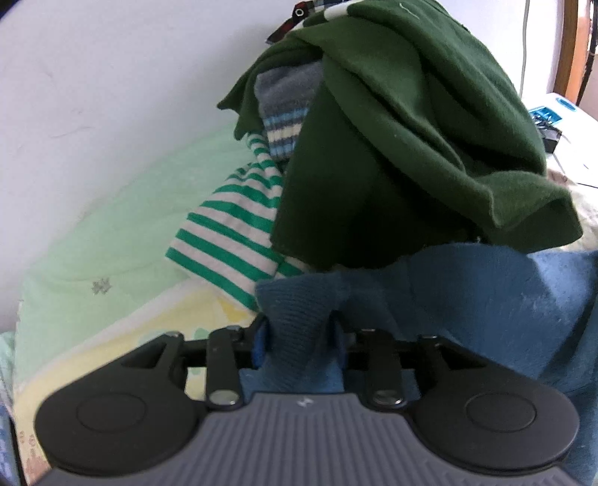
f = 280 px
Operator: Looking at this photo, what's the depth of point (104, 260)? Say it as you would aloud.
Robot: Eleven inches.
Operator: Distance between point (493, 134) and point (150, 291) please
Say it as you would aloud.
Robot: Twelve inches.
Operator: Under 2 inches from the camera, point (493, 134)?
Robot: Nope.
